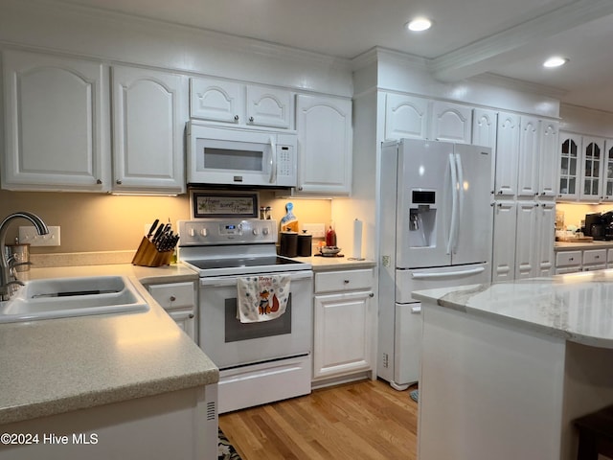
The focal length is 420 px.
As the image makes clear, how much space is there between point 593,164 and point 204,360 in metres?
4.97

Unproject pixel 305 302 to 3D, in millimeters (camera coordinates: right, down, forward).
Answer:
(-9, 470, 2727)

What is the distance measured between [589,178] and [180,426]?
4.95 m

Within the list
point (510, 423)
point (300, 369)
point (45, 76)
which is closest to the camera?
point (510, 423)

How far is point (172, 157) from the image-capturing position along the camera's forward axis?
2.57m

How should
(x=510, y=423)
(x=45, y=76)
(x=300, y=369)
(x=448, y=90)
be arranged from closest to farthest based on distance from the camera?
(x=510, y=423) → (x=45, y=76) → (x=300, y=369) → (x=448, y=90)

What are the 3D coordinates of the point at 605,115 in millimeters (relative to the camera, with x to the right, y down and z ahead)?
(3273, -1252, 4586)

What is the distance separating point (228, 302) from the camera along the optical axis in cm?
249

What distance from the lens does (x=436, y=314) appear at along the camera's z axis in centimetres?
168

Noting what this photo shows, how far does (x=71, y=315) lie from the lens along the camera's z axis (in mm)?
1358

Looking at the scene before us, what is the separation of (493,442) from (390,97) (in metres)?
2.27

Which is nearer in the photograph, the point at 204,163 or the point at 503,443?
the point at 503,443

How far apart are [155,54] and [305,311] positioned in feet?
6.01

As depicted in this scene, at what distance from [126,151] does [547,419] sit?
238cm

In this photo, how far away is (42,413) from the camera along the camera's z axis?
2.61 ft

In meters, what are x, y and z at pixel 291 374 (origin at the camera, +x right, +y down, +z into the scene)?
(-0.10, 0.93, 2.71)

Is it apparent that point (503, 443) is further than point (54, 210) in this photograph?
No

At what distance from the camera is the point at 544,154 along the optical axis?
3787 mm

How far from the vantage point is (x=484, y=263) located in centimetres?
320

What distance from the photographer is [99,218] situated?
106 inches

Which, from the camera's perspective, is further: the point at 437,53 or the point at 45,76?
the point at 437,53

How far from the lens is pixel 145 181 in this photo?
251cm

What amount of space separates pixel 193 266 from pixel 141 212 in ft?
1.90
